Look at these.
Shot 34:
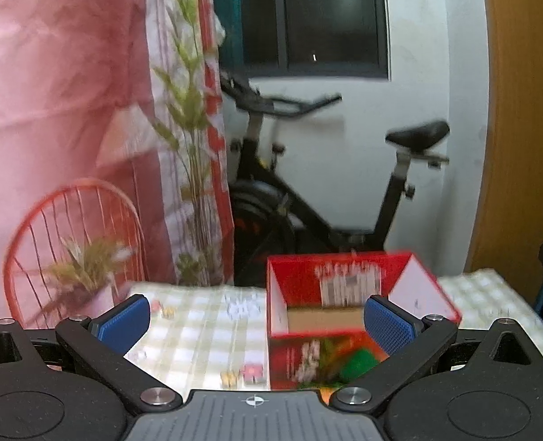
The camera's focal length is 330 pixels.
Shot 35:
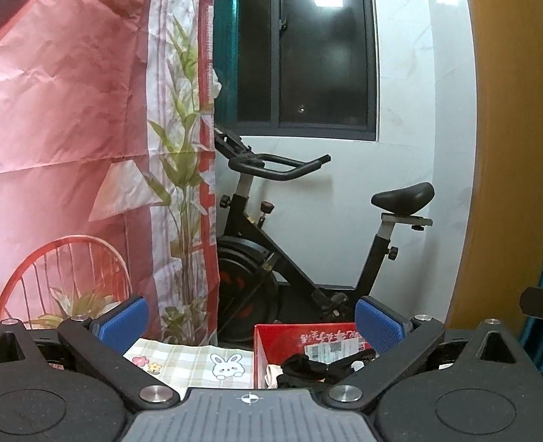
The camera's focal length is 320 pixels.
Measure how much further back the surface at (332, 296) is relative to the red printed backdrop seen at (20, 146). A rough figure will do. 754 mm
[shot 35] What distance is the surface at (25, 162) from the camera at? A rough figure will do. 418 mm
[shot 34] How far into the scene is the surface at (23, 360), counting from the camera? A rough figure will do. 59 mm
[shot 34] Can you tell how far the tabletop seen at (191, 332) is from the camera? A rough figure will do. 627 mm
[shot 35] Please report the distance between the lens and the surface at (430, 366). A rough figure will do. 85 mm
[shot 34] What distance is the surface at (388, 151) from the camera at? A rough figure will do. 1409 mm
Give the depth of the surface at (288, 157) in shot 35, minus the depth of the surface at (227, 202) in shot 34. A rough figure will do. 240 mm
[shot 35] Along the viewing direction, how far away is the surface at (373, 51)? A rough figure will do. 1350 mm
